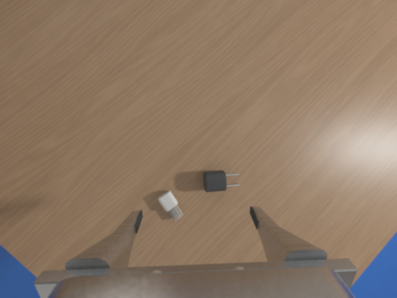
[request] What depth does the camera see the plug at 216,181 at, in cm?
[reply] 22.0 cm
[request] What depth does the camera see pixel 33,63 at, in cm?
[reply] 21.7 cm
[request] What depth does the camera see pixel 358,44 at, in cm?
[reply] 27.5 cm
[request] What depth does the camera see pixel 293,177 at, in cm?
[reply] 25.8 cm
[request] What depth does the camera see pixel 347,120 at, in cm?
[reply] 27.1 cm
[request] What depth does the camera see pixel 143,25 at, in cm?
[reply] 23.4 cm
